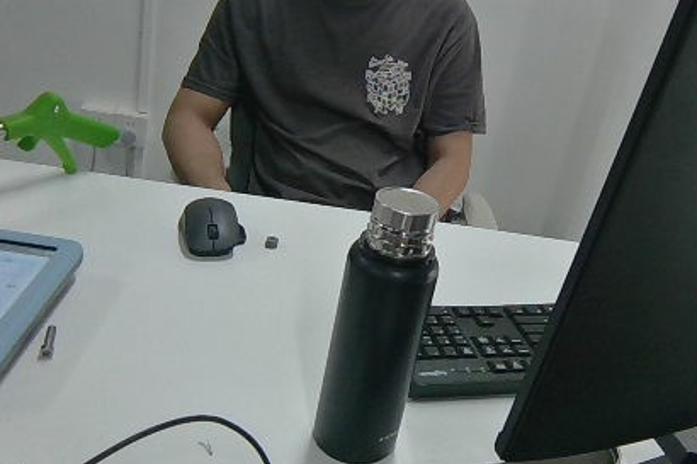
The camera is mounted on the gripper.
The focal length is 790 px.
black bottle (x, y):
373,330
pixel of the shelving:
not found
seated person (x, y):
344,58
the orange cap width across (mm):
orange cap not visible
